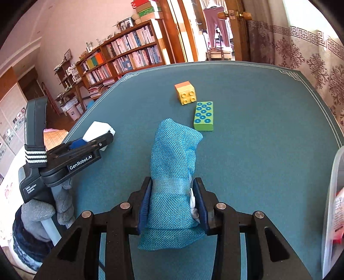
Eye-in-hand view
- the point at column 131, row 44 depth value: 112.3 centimeters.
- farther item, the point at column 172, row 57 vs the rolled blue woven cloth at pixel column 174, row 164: The point at column 172, row 57.
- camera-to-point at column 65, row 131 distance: 109.7 centimeters.
